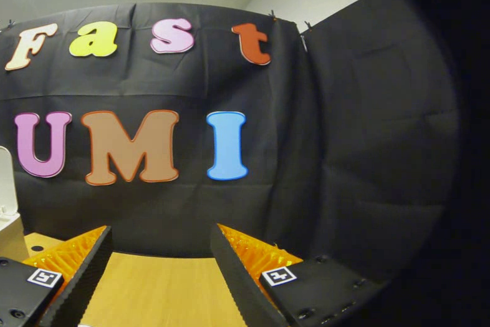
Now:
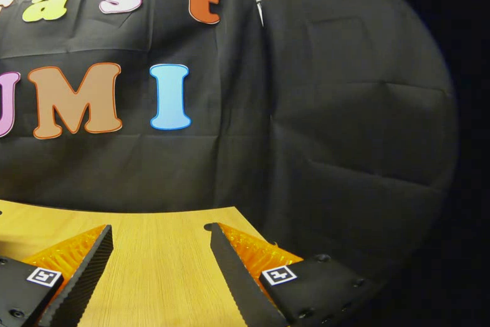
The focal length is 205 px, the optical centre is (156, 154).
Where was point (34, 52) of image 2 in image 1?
[86, 91]
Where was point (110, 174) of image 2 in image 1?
[165, 223]
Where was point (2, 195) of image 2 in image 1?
[46, 233]
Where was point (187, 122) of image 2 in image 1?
[244, 171]
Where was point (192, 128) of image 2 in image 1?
[248, 178]
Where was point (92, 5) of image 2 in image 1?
[143, 43]
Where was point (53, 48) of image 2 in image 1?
[106, 89]
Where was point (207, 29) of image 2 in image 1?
[259, 70]
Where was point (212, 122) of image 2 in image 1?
[269, 170]
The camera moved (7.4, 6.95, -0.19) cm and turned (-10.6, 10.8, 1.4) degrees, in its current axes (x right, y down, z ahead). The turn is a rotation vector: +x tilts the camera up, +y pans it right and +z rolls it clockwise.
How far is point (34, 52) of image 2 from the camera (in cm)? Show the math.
Same point in image 1: (86, 91)
Lens distortion: too large to triangulate
Depth: about 66.8 cm
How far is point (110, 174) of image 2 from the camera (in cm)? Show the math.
Same point in image 1: (165, 223)
Lens distortion: too large to triangulate
Depth: about 79.6 cm
